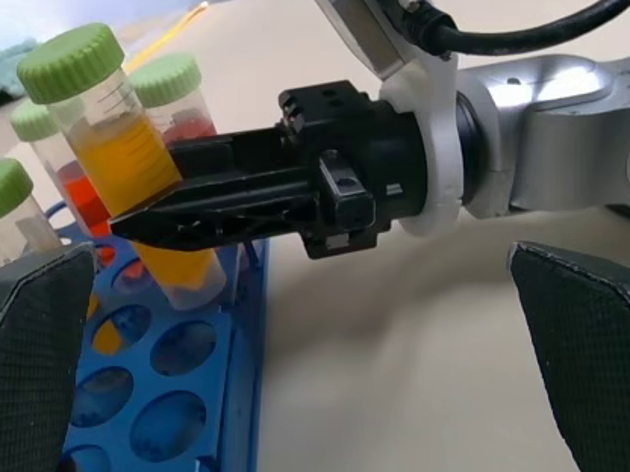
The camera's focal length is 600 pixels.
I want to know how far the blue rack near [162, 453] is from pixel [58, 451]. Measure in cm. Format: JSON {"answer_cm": 12.3}
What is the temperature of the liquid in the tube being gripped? I can't tell the liquid's temperature from a photo.
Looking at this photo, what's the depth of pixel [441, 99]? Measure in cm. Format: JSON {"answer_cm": 20.3}
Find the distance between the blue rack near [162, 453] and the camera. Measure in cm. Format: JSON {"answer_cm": 19.6}
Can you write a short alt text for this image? A black robotic gripper holds a green-capped tube of orange liquid over a blue rack, with other capped tubes nearby.
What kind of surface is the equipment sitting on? It is on a plain, light beige or greyish surface, like a tabletop.
